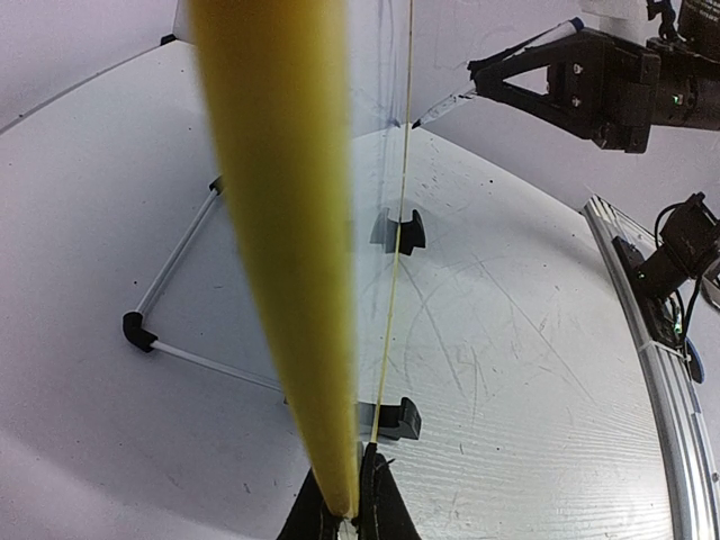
Compute the lateral displacement of the marker near (x=570, y=27) from the center of the fingertips. In millimeters, please.
Answer: 129 to the right
My hand camera: how far up or down to the marker near (x=570, y=27) from my aim in millimeters?
Answer: 139 up
Suppose you drive the end effector forward by 60 millimeters. Would you still come up short of the marker near (x=570, y=27)?
Answer: yes
